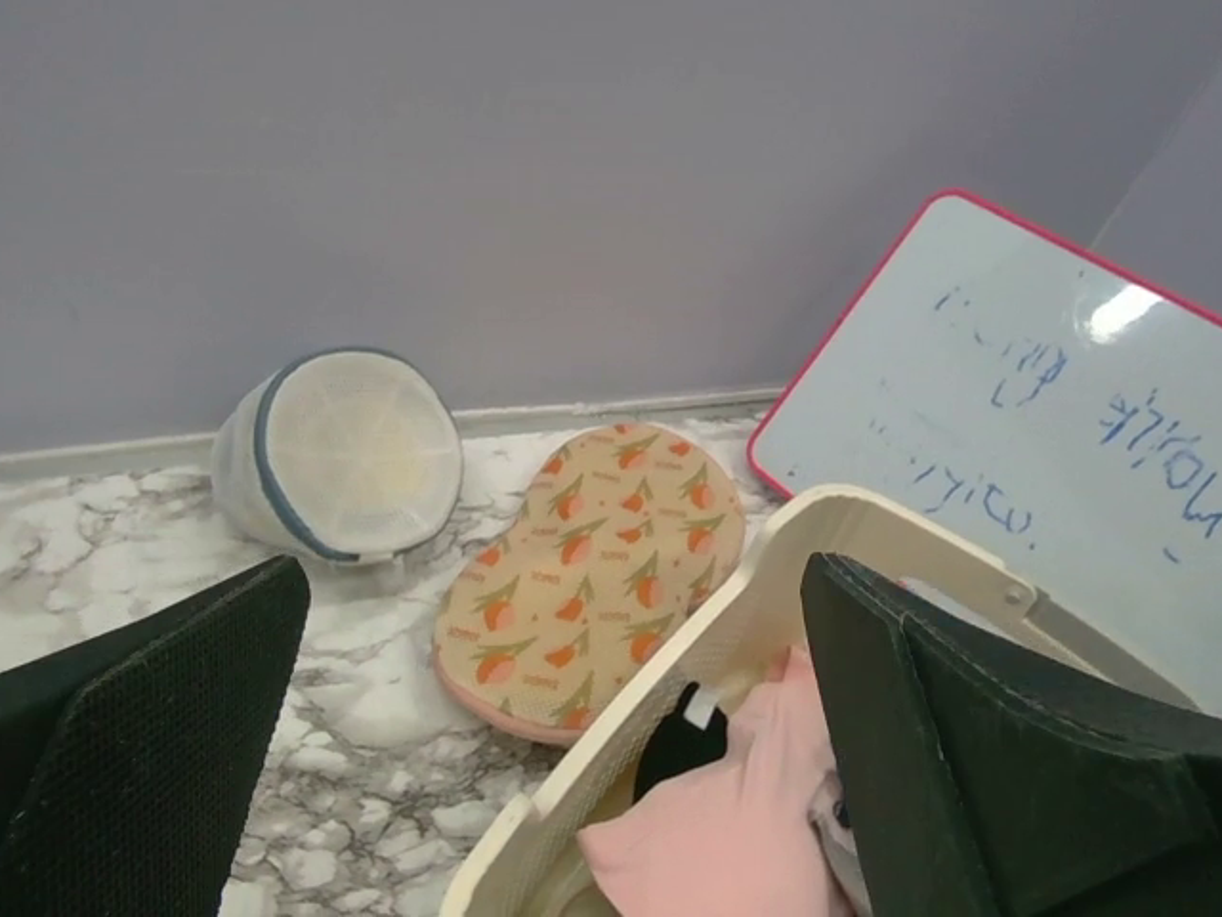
- Is the breadth of the laundry bag at column 335, row 459 smaller than 10 inches? Write 1 for yes and 0 for no.
- 1
- Can you measure the cream basket at column 921, row 553 to the laundry bag at column 335, row 459? Reply in plain English.
- Straight-line distance, the cream basket at column 921, row 553 to the laundry bag at column 335, row 459: 15.9 inches.
